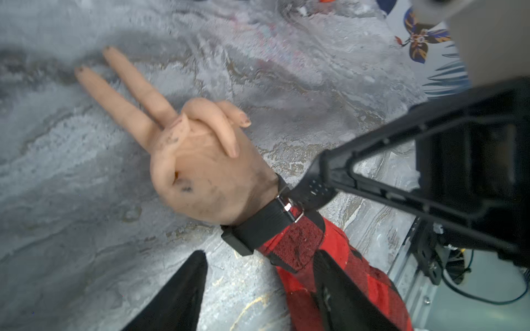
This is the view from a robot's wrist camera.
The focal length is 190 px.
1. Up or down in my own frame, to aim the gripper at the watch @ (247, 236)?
down
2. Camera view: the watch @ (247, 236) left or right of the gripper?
left
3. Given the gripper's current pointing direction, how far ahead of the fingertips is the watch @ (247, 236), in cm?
~3.5 centimeters
